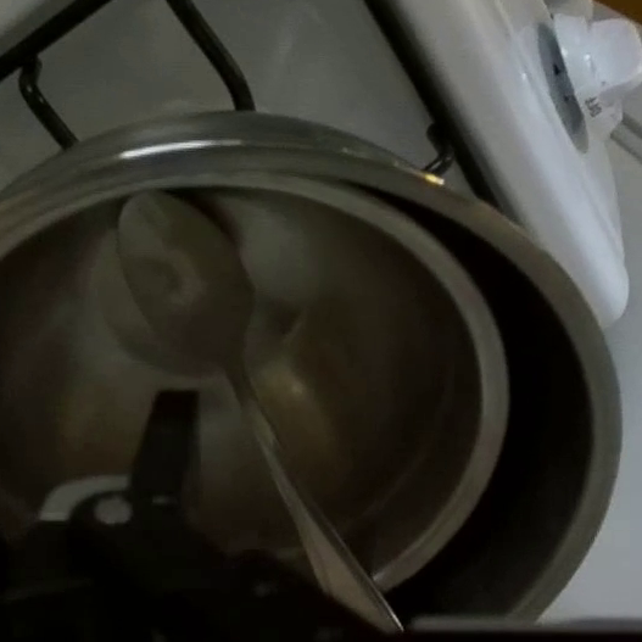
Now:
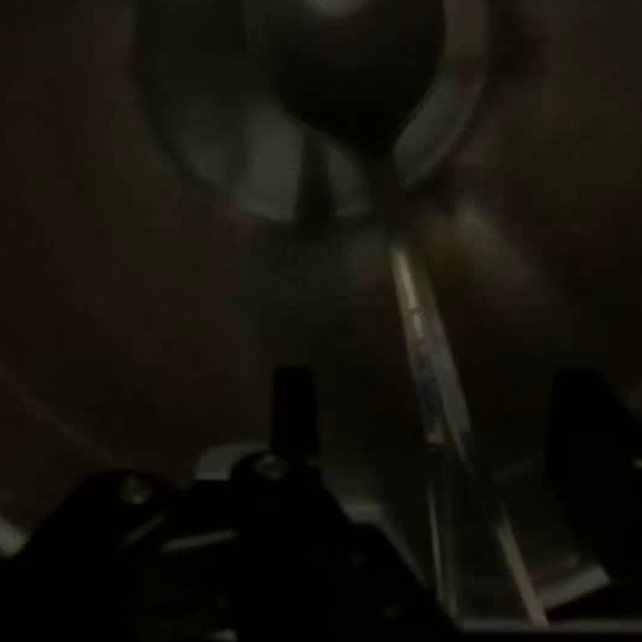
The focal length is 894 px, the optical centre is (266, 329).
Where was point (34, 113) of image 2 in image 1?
[47, 409]
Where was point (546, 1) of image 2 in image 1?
[294, 255]
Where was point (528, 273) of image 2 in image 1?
[342, 399]
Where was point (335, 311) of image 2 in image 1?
[244, 447]
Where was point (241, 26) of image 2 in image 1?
[138, 317]
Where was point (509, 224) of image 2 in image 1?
[324, 373]
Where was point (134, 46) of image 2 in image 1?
[86, 350]
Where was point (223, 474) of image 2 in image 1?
on the gripper
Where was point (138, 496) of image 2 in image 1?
on the gripper
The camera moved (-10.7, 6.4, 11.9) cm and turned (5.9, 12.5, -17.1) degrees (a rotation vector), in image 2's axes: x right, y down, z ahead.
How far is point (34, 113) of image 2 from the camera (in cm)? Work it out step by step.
In image 1: (47, 409)
Lens distortion: small
With the camera's turn undone = (47, 409) rotated by (-5.9, -12.5, 17.1) degrees = (-207, 407)
Shift in y = 407 − 113 = 294 px
Pixels from centre = 407 − 329 = 78 px
Depth = (focal length × move down − pixels from centre × move ahead) / shift = (894 × 6.4 − 78 × 11.9) / 294 = (5721.6 − 928.2) / 294 = 4793.4 / 294 = 16.3 cm
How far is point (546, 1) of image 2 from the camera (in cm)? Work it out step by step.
In image 1: (294, 255)
Lens distortion: small
With the camera's turn undone = (294, 255) rotated by (-5.9, -12.5, 17.1) degrees = (107, 328)
Shift in x = 107 − 546 = -439 px
Pixels from centre = 107 − 266 = -159 px
Depth = (focal length × move right − pixels from centre × move ahead) / shift = (894 × (-10.7) − (-159) × 11.9) / (-439) = (-9565.8 − (-1892.1)) / (-439) = -7673.7 / (-439) = 17.5 cm
